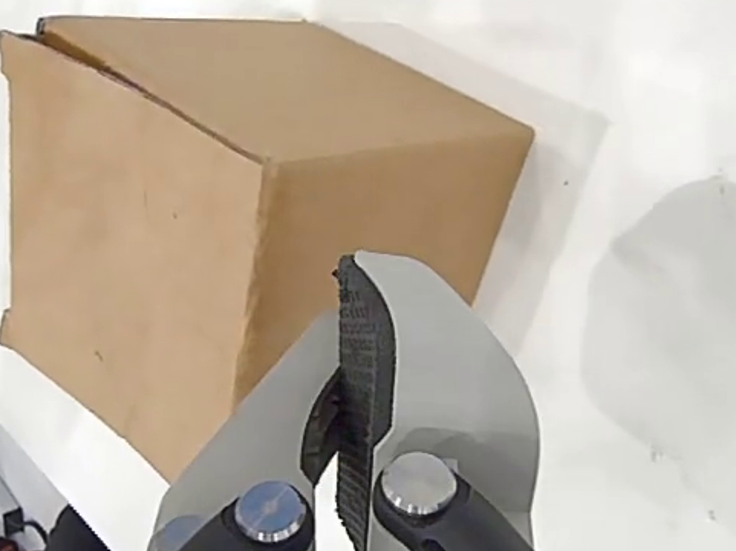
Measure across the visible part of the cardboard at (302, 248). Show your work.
Physical size ≈ 11.8 cm
Opposite edges: (11, 248), (491, 248)
Size in the image = 491 - 11 = 480 px
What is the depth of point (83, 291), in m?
0.169
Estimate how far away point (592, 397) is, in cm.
17.2
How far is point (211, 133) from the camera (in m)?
0.128
